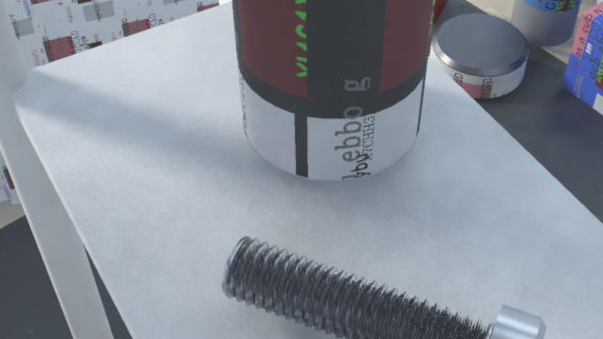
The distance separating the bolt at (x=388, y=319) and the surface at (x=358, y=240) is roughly 0.049 meters.
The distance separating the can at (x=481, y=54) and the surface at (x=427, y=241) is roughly 0.485 meters.
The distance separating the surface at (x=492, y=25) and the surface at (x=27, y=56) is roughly 0.401 meters.
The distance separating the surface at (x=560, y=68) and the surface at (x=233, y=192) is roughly 0.553 meters.
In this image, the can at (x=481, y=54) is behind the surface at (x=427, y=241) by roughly 0.455 meters.
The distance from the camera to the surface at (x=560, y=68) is 0.783 meters.
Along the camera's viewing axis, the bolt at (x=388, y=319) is 0.244 meters out.
